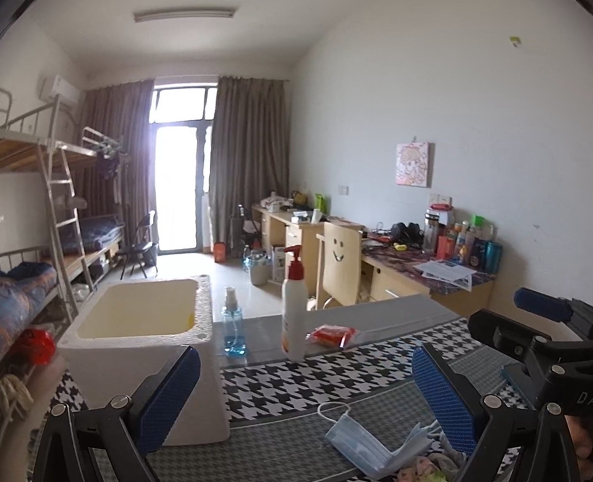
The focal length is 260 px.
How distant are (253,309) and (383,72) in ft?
7.467

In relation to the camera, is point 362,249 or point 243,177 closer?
point 362,249

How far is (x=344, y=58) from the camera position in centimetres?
217.5

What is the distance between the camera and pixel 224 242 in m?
3.531

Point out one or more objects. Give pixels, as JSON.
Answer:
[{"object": "small crumpled cloth", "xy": [422, 480]}]

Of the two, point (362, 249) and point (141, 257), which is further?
point (141, 257)

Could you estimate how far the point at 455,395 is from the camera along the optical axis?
6.2cm

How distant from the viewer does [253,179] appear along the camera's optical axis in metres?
3.700

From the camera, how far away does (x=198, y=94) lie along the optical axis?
10.752ft

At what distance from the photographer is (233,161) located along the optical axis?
11.604ft

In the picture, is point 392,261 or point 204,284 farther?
point 392,261

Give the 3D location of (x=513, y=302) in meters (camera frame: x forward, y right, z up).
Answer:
(0.872, 1.031, -0.255)

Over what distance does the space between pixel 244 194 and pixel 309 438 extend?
365.2cm

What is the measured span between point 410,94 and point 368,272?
1.287 m

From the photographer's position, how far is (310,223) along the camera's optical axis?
200.5 centimetres

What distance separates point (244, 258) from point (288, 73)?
3037 mm

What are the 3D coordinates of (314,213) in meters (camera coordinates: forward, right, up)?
(2.048, 0.145, 0.219)

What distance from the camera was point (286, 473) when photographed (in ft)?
0.635
